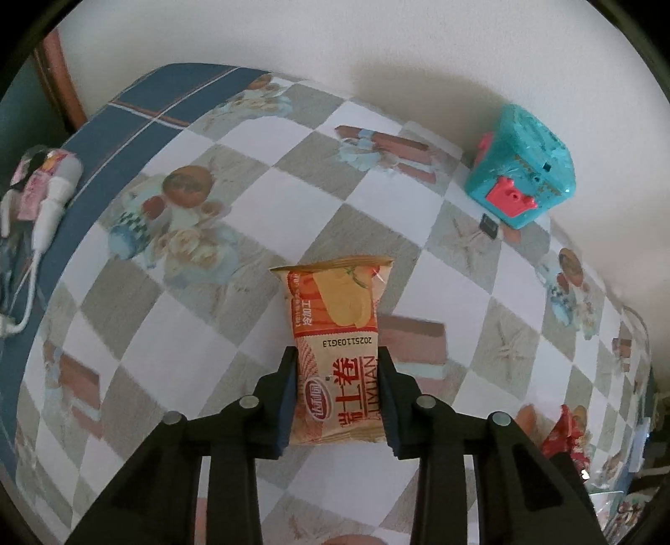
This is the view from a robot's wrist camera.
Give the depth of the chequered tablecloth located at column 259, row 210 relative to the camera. ~0.171 m
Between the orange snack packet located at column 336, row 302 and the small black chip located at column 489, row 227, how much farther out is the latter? ~0.085 m
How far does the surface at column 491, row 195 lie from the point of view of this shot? ~0.183 m
